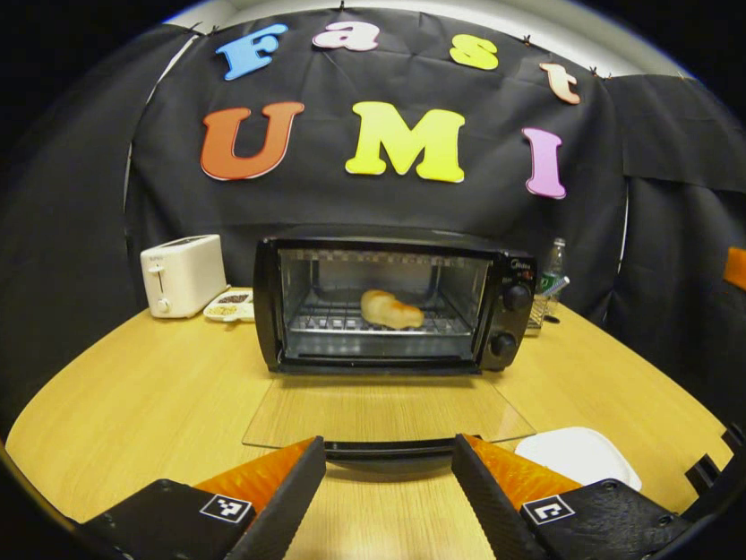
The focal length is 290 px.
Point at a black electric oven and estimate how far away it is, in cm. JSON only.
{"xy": [506, 304], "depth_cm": 31.2}
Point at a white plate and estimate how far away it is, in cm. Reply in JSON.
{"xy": [578, 455], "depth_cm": 21.3}
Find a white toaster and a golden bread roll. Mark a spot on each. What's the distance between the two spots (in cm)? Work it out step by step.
White toaster: at (182, 274), depth ~ 41.8 cm
Golden bread roll: at (392, 310), depth ~ 34.9 cm
Gap in the image plane ~ 40.1 cm
Depth gap = 41.8 - 34.9 = 6.9 cm
Total distance = sqrt(gap in the image plane**2 + depth gap**2) = sqrt(40.1**2 + 6.9**2) = 40.7 cm
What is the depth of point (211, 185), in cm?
59.6
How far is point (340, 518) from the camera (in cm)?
16.1
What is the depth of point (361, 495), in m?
0.19
